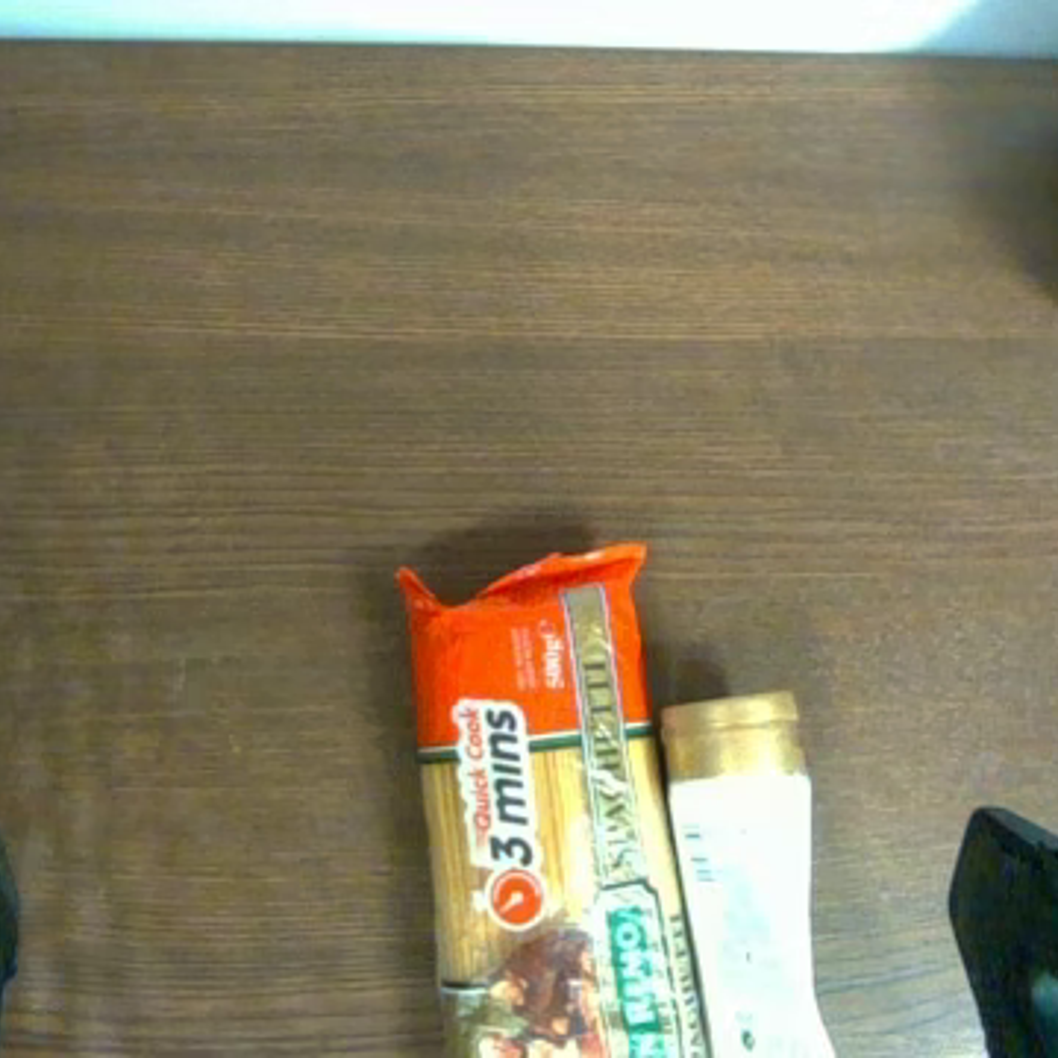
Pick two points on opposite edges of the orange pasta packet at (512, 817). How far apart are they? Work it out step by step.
Actual size ≈ 8.0 cm
Edges: (429, 827), (663, 799)
Size in the image = √((663 − 429)² + (827 − 799)²) = 236 px
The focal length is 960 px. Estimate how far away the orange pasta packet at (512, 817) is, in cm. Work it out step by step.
Depth = focal length × actual size ÷ size in the image = 960 × 8.0 ÷ 236 = 32.5 cm
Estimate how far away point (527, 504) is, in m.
0.386
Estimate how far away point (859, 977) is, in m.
0.350
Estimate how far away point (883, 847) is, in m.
0.362
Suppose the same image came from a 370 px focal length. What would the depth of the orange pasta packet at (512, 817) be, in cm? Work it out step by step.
Depth = focal length × actual size ÷ size in the image = 370 × 8.0 ÷ 236 = 12.5 cm
